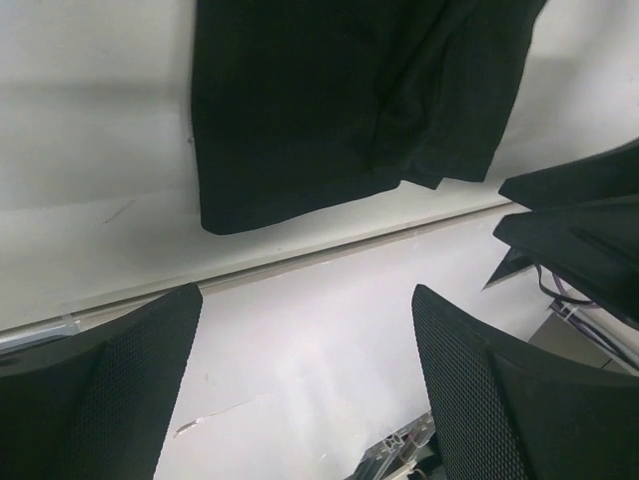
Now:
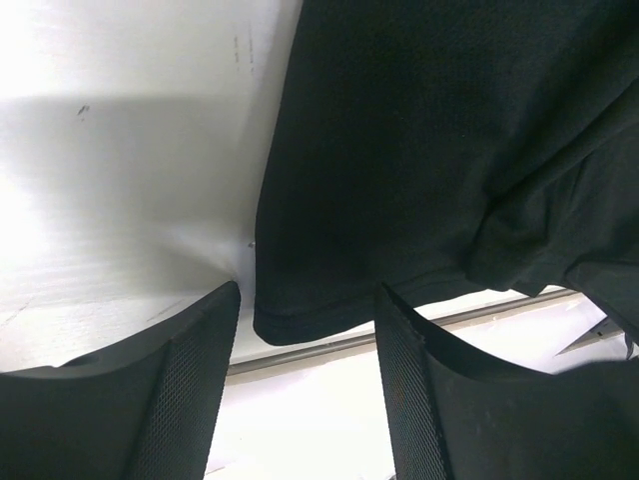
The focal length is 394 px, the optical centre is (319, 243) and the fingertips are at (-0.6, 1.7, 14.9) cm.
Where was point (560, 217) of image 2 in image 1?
[434, 108]
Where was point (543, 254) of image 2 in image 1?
[429, 146]
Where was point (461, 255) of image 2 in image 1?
[366, 154]
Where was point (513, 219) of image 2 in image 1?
[399, 113]
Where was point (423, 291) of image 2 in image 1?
[339, 189]
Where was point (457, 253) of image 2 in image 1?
[362, 152]
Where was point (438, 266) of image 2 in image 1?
[349, 165]
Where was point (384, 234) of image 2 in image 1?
[299, 129]
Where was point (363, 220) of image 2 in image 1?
[281, 113]
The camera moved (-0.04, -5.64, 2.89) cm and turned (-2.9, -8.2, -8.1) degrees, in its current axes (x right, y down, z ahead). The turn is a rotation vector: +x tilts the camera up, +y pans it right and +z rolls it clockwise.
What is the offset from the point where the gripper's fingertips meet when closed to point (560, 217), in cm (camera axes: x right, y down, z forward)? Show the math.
Match in image 1: (434, 108)
Lens distortion: small
With the camera's turn undone = (434, 108) rotated by (2.9, 8.2, 8.1) degrees = (522, 100)
Parallax in y = 100 - 217 = -117 px
Pixels from centre = 100 - 243 = -143 px
Depth = (focal length × move down - pixels from centre × move ahead) / parallax = (394 × (-5.64) - (-143) × 2.89) / (-117) = (-2222.16 - (-413.27)) / (-117) = -1808.89 / (-117) = 15.5 cm
Right of the camera = (x - centre x) × depth / focal length = (560 - 319) × 15.5 / 394 = 9.5 cm
Down from the camera = (y - centre y) × depth / focal length = (217 - 243) × 15.5 / 394 = -1.0 cm
Offset = (right, down, depth) - fingertips = (9.5, -1.0, 15.5) - (-0.6, 1.7, 14.9) = (10.1, -2.7, 0.6) cm
Between the fingers? no
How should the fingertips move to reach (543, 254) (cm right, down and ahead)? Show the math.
Match in image 1: (429, 146)
Lens distortion: small
With the camera's turn undone = (429, 146) rotated by (2.9, 8.2, 8.1) degrees = (510, 140)
Parallax in y = 140 - 254 = -114 px
Pixels from centre = 140 - 243 = -103 px
Depth = (focal length × move down - pixels from centre × move ahead) / parallax = (394 × (-5.64) - (-103) × 2.89) / (-114) = (-2222.16 - (-297.67)) / (-114) = -1924.49 / (-114) = 16.9 cm
Right of the camera ≈ 9.8 cm
Down from the camera ≈ 0.5 cm
Offset = (right, down, depth) - fingertips = (9.8, 0.5, 16.9) - (-0.6, 1.7, 14.9) = (10.4, -1.2, 2.0) cm
Between the fingers? no
